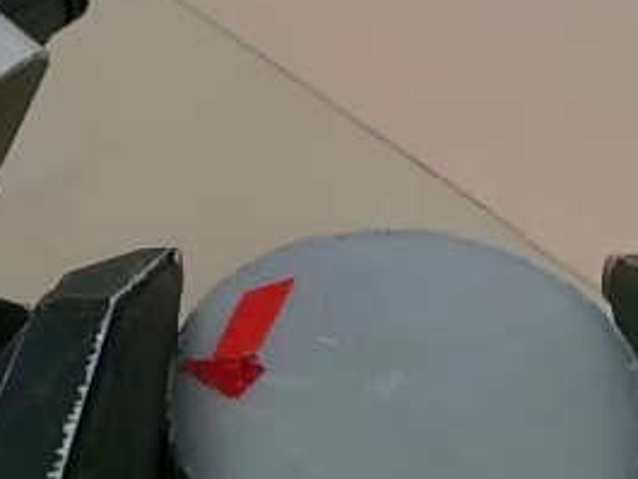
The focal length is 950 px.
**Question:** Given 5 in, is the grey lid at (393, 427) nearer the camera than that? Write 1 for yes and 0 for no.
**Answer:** 1

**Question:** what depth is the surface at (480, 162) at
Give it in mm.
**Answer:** 420 mm.

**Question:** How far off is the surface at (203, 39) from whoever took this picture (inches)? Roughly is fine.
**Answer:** 19 in.

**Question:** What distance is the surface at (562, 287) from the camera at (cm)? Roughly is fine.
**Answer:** 10 cm.

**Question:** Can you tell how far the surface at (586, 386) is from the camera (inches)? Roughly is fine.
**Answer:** 3 in.

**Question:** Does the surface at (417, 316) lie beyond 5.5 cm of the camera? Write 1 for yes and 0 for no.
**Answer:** 1

